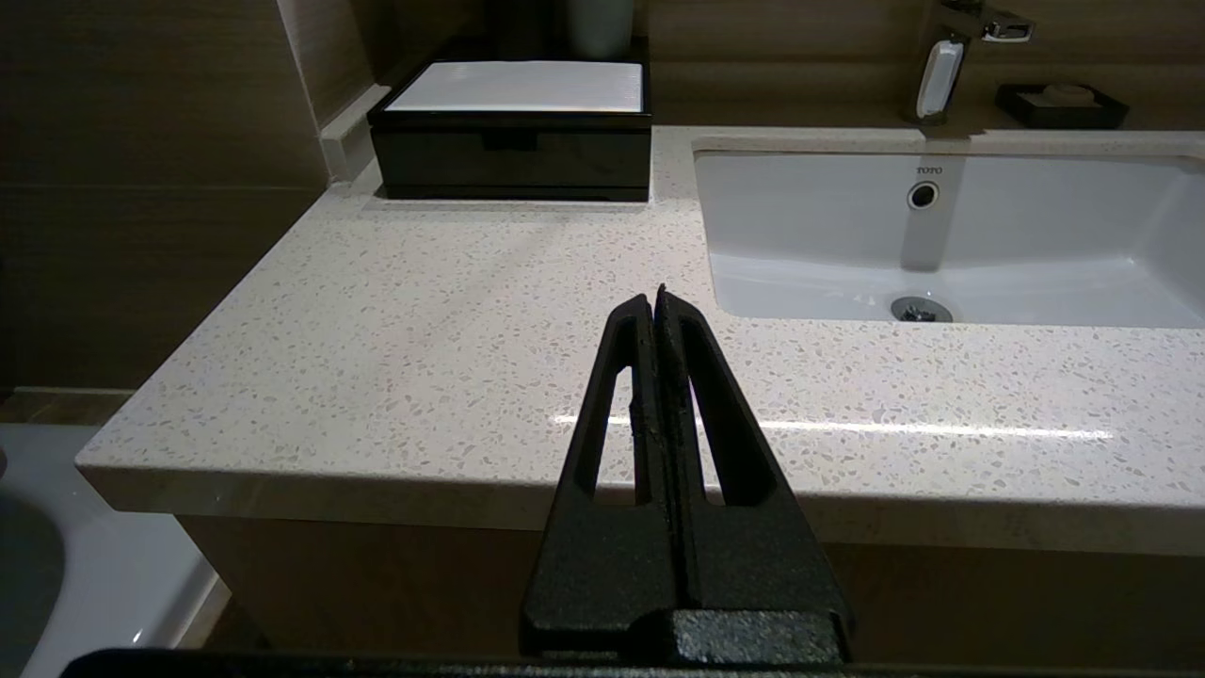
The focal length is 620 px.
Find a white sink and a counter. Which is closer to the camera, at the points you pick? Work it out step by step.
White sink: at (810, 274), depth ≈ 67.6 cm
Counter: at (424, 330), depth ≈ 37.1 cm
Compare the depths: 37.1 < 67.6
Answer: counter
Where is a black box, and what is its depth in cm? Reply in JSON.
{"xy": [513, 141], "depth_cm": 47.1}
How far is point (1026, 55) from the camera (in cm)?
65.6
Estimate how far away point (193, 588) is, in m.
0.51
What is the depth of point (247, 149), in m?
0.52
